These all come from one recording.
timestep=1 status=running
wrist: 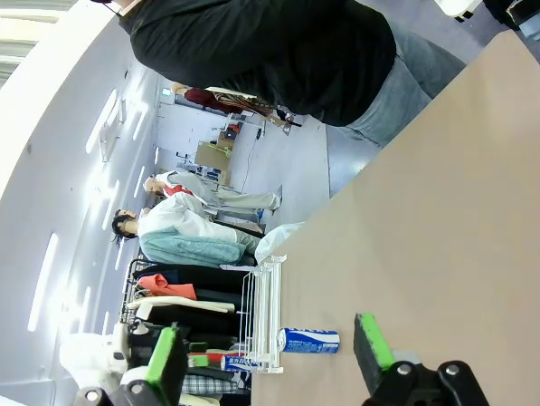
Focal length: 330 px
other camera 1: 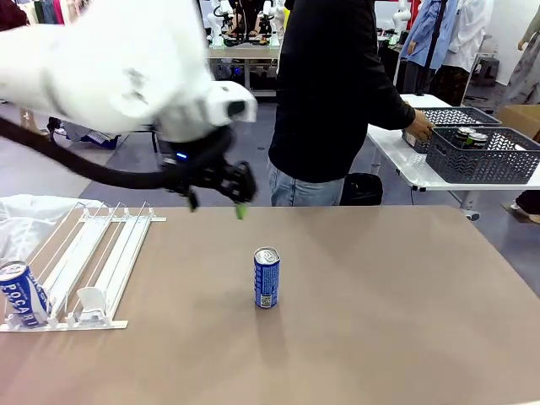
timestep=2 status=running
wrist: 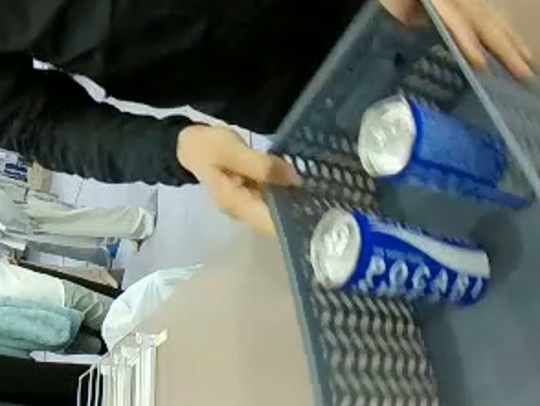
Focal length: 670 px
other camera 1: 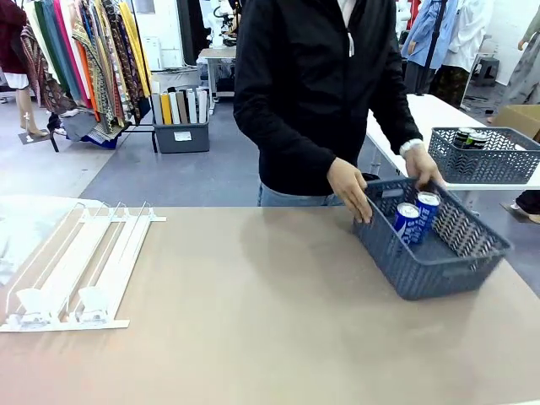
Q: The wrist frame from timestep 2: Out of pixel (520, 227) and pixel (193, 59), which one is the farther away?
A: Between pixel (520, 227) and pixel (193, 59), the more distant from the lens is pixel (193, 59).
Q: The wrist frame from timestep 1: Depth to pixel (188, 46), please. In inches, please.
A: The depth of pixel (188, 46) is 21.9 in.
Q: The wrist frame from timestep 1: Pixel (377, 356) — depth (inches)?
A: The camera is separated from pixel (377, 356) by 3.9 in.
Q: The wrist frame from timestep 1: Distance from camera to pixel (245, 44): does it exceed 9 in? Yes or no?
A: yes
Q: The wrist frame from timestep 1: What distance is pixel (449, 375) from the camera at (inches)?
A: The distance from the camera to pixel (449, 375) is 3.1 in.
